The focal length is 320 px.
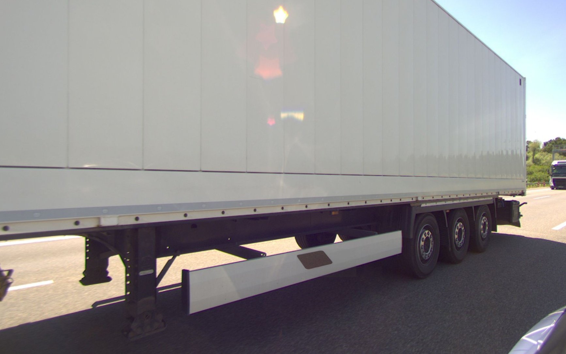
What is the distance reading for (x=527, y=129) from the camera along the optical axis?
8.53 meters

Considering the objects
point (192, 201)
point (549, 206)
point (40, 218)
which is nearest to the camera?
point (40, 218)

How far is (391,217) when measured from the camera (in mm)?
5055

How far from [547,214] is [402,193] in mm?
12394

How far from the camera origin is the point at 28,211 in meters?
1.56

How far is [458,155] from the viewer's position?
5476mm

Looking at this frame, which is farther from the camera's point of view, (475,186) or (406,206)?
(475,186)

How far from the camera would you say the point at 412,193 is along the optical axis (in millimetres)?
4344

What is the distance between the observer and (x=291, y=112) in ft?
9.56

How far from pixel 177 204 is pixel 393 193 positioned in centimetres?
282

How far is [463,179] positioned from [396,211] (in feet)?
5.60

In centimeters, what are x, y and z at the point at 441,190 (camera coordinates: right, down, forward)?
(240, 19, 500)

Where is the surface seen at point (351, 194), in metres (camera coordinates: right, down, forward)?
(0.70, 0.18, 3.34)

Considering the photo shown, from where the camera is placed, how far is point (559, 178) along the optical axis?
45319 mm

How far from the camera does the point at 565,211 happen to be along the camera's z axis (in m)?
14.0

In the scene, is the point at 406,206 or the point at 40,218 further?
the point at 406,206

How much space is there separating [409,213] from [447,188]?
3.20 feet

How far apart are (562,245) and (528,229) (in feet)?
7.44

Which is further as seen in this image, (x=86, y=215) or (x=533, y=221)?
(x=533, y=221)

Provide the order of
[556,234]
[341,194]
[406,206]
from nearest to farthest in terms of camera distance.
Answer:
1. [341,194]
2. [406,206]
3. [556,234]

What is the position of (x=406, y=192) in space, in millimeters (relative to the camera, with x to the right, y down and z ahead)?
(1590, 186, 4226)

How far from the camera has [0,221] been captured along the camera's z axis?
148 cm

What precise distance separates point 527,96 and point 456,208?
488 cm
